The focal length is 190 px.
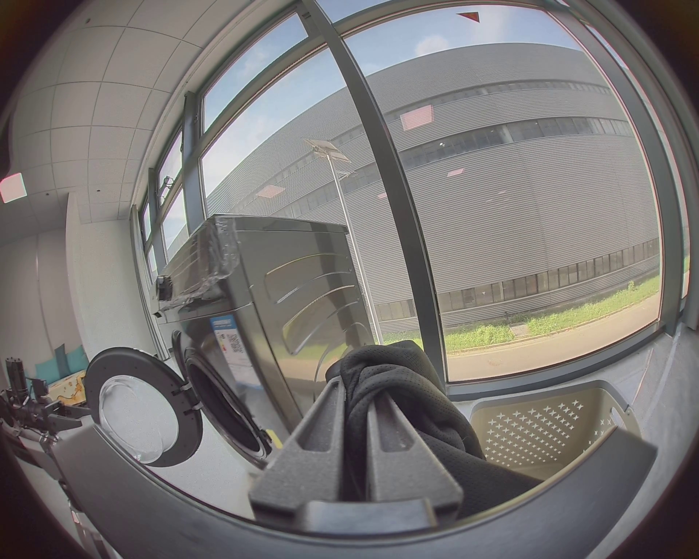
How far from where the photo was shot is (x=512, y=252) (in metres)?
0.547

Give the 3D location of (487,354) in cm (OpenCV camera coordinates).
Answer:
(58.3, 32.1, 66.0)

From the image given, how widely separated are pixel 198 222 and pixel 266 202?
804 millimetres

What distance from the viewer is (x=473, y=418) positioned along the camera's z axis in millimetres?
318

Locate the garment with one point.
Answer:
[409, 408]

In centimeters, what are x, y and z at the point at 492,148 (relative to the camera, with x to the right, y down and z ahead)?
(50.6, -46.4, 48.5)

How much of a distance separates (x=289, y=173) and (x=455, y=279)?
3.047 ft

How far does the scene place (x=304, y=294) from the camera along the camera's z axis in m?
0.329

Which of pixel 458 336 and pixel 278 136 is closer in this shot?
pixel 458 336

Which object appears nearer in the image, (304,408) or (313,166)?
(304,408)

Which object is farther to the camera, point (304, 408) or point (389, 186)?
point (389, 186)

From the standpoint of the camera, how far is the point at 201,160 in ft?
4.150

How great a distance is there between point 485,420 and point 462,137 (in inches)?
34.13

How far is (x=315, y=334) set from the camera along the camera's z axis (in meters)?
0.330

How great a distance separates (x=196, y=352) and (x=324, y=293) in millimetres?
314

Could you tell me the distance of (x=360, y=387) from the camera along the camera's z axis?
0.252 ft

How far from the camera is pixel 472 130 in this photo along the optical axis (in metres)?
0.491

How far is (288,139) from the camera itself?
84.3 cm
